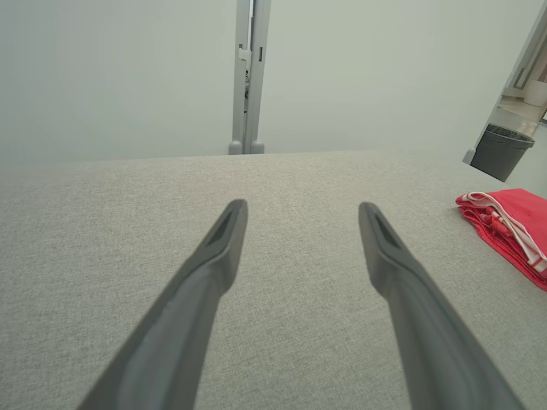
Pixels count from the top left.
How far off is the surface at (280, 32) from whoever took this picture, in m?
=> 0.719 meters
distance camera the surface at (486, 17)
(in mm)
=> 840 millimeters
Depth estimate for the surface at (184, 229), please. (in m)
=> 0.299 meters
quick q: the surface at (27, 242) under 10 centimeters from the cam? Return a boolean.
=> false
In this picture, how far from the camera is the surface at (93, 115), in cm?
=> 69.2 centimeters
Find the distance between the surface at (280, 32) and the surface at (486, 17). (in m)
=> 0.733 meters
